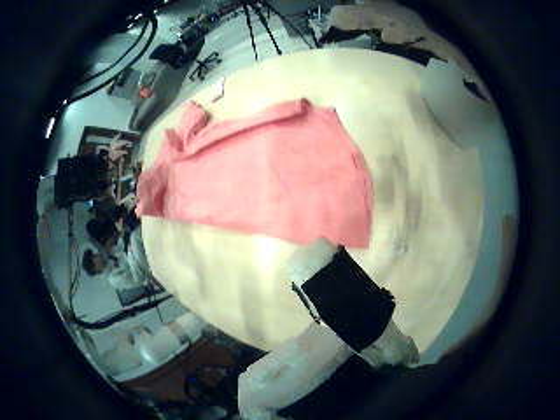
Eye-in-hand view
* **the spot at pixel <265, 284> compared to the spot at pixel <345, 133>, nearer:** The spot at pixel <345, 133>.
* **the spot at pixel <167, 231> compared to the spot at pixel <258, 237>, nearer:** The spot at pixel <258, 237>.
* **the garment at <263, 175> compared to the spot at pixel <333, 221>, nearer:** The spot at pixel <333, 221>.
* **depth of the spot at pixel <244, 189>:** 0.22 m.
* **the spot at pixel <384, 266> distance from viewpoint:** 0.15 m.
